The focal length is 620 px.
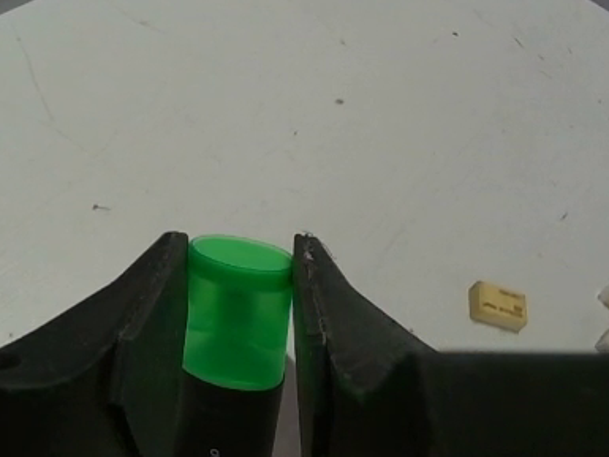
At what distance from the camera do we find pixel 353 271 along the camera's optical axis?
394 mm

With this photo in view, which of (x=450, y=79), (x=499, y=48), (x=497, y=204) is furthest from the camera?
(x=499, y=48)

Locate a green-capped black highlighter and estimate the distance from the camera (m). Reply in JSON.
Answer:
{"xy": [234, 309], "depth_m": 0.132}

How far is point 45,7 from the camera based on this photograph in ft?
1.432

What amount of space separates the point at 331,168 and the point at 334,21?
16.9 centimetres

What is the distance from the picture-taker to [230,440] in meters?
0.136

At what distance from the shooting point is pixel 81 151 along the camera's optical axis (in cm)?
37.9

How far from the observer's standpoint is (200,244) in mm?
141

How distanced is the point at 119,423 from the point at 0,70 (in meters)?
0.387

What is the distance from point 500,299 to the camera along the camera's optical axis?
402mm

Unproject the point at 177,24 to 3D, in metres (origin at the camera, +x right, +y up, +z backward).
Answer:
(-0.099, 0.160, -0.471)

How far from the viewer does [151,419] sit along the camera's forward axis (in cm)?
9.3

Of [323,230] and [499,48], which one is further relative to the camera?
[499,48]

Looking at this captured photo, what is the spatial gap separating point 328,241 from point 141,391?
12.46 inches

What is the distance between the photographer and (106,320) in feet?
0.297

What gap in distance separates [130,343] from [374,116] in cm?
41.8

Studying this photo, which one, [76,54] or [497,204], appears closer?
[76,54]

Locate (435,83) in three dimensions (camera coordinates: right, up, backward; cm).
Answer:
(11.1, 12.4, -52.6)
